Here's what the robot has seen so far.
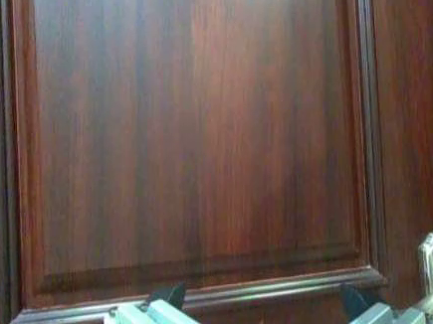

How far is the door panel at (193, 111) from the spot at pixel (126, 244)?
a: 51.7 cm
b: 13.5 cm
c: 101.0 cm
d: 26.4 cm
b: 13.5 cm
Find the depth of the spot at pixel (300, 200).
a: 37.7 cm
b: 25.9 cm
a: 37.7 cm
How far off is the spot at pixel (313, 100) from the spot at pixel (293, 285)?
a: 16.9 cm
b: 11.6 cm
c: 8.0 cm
a: 16.9 cm
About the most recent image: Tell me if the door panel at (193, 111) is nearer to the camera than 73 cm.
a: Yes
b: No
a: Yes
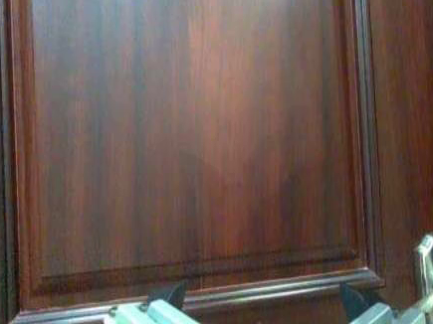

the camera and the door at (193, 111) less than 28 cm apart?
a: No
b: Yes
a: No
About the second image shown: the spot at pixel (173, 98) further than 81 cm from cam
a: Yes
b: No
b: No
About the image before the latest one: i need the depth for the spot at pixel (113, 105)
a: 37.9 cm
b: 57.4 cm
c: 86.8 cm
a: 37.9 cm
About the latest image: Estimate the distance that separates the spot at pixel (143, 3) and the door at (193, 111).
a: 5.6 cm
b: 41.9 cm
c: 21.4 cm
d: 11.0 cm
d: 11.0 cm
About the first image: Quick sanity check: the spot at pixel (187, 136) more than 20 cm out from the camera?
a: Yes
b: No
a: Yes
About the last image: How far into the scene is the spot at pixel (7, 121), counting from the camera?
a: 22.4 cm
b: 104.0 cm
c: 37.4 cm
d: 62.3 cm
c: 37.4 cm
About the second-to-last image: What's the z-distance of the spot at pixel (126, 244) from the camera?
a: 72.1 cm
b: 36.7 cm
b: 36.7 cm
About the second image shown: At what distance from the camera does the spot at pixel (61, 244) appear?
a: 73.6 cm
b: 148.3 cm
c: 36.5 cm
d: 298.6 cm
c: 36.5 cm
